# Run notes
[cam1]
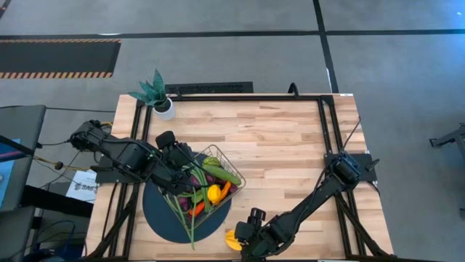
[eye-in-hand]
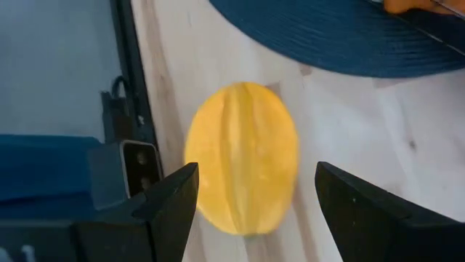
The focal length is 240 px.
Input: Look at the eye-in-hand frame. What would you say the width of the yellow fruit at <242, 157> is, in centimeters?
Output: 7
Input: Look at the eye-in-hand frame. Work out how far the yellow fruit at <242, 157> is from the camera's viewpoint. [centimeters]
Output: 13
